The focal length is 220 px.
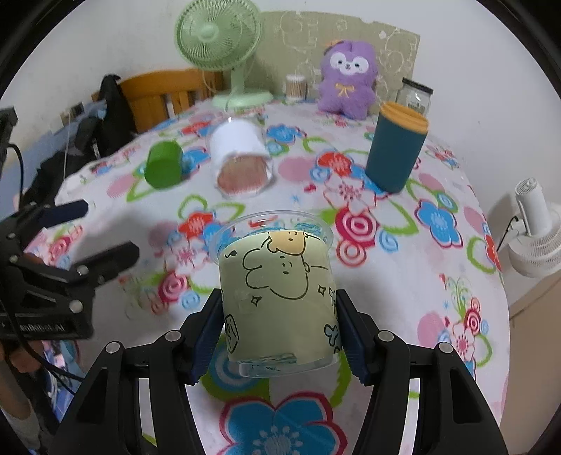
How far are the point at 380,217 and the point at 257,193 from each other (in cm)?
14.2

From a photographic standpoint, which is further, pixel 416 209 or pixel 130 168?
pixel 130 168

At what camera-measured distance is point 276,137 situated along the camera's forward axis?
13.40 inches

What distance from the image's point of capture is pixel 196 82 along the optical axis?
1.786ft

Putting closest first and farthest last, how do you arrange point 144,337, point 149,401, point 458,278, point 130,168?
point 149,401
point 144,337
point 458,278
point 130,168

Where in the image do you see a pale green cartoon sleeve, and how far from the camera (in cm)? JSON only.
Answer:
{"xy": [277, 291], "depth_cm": 8.5}

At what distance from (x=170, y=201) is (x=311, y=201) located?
0.167 m

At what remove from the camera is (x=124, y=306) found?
149 millimetres

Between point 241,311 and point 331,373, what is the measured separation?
92mm

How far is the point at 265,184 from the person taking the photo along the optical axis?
9.33 inches

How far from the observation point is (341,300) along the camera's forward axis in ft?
0.322

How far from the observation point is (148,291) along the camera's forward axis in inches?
6.35

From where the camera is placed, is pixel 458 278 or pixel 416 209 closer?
pixel 458 278

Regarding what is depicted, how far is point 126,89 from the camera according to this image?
618mm

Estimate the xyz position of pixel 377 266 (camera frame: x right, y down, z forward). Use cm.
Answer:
(9.0, 2.5, 18.3)

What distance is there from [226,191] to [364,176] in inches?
7.24

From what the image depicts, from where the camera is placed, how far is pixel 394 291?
0.546 feet

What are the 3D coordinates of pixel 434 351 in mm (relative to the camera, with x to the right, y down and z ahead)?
(62, 45, 60)
